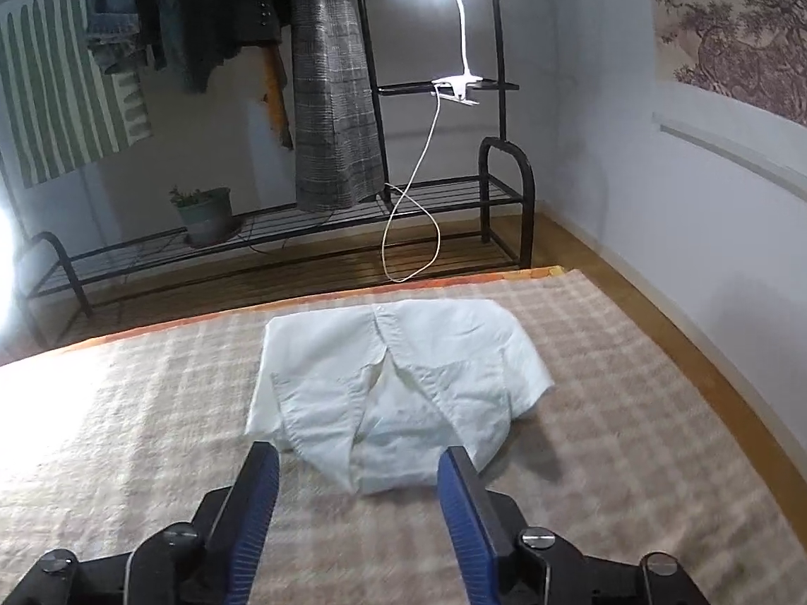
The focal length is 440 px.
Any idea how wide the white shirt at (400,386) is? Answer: Close to 27.1 cm.
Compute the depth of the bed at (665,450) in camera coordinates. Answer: I'd estimate 29.9 cm.
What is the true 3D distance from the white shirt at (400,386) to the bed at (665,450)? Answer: Roughly 25.8 cm in a straight line.
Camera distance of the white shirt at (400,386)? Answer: 40.9 cm or so.
